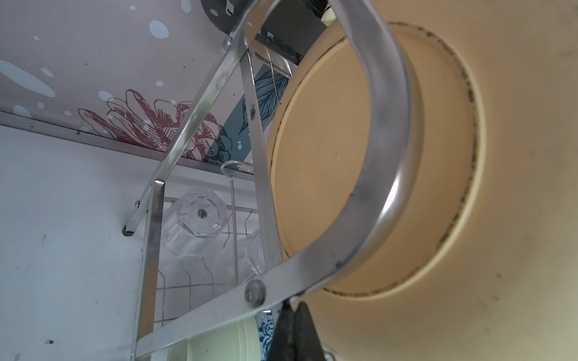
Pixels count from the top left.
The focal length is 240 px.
lens-to-pixel <68, 182> distance:
357 millimetres.
estimated depth of pixel <8, 191>:
314 millimetres.
farther item, pixel <116, 328> vs pixel <119, 228>:
Pixel <119, 228>.
Euclidean distance pixel <116, 328> to pixel <120, 313>:
16 millimetres.
